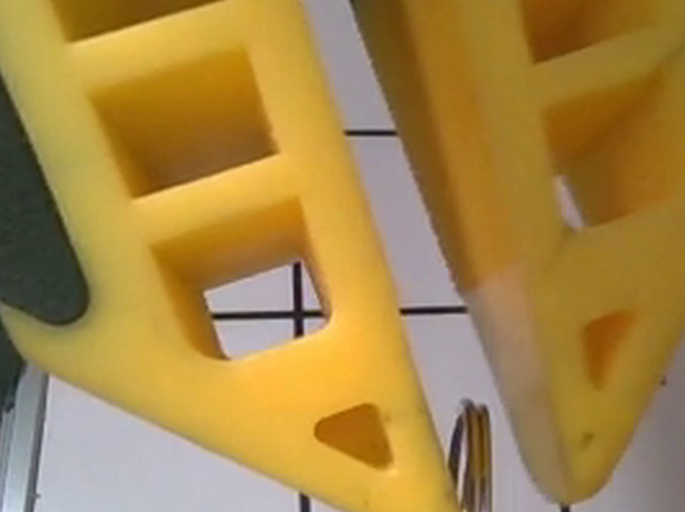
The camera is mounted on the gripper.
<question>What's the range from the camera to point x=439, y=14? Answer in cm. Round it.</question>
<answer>It's 8 cm away.</answer>
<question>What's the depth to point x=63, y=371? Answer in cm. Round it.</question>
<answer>It's about 7 cm away.</answer>
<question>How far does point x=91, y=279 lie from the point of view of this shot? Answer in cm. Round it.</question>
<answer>7 cm, roughly.</answer>
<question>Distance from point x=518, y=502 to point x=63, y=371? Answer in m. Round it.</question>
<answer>Around 0.34 m, point to point.</answer>
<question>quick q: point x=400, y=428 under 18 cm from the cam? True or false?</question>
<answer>True.</answer>
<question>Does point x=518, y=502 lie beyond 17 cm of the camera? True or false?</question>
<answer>True.</answer>
